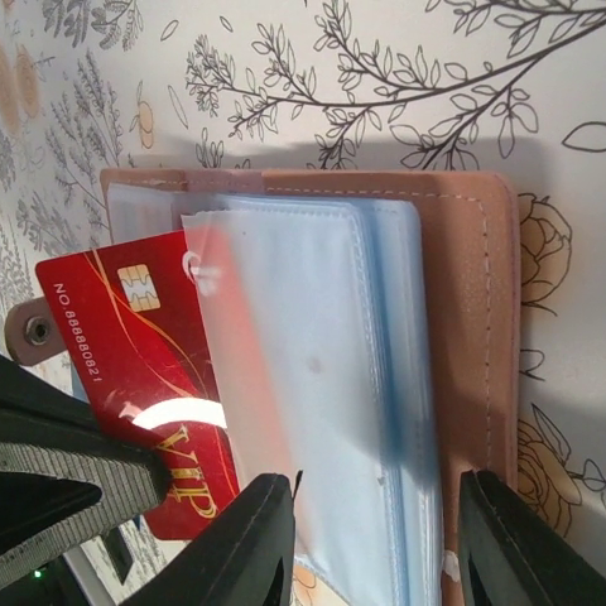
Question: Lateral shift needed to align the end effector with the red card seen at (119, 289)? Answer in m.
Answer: Left 0.063m

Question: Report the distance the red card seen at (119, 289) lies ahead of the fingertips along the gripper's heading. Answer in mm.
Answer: Roughly 44mm

